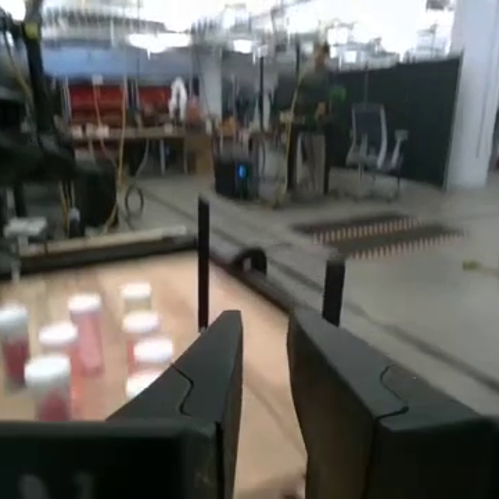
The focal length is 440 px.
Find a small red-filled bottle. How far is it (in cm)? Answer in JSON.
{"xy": [47, 368], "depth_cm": 26.7}
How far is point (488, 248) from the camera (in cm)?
301.9
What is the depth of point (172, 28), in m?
4.26
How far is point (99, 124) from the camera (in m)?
4.21
